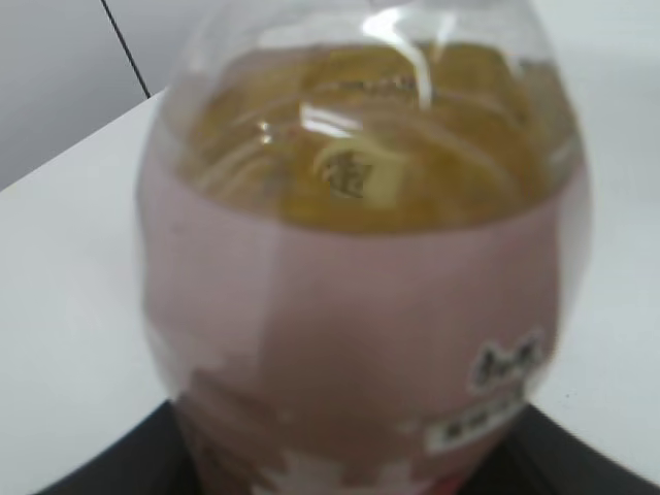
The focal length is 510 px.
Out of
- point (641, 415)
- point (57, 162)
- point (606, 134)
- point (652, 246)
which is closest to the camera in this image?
point (641, 415)

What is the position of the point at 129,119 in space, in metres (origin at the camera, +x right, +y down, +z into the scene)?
(-0.174, -0.097, 0.444)

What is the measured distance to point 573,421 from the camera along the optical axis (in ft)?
0.654

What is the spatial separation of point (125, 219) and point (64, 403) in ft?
0.439

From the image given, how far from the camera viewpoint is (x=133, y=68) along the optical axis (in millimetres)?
529

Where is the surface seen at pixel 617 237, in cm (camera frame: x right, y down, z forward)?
(14.5, 0.4, 25.8)

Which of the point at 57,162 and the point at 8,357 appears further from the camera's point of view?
the point at 57,162

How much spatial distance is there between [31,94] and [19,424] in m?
0.332

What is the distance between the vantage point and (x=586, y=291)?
239 mm

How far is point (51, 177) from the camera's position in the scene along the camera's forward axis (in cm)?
39.5

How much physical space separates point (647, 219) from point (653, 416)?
0.109 meters

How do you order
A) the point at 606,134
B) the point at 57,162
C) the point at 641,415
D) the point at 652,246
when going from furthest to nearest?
the point at 57,162
the point at 606,134
the point at 652,246
the point at 641,415

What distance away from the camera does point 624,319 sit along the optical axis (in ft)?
0.740

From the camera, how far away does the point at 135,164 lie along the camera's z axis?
0.389 m

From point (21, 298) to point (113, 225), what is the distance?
69mm

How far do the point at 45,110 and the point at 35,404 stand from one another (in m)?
0.325

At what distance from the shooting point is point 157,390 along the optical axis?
24.1 centimetres

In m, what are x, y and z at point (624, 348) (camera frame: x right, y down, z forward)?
(0.124, 0.050, 0.216)

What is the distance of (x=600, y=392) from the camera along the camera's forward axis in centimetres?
20.5

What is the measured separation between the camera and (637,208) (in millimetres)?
268

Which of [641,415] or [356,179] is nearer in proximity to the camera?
[641,415]

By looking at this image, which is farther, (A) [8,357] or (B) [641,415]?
(A) [8,357]

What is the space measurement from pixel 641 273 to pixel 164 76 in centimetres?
49.5
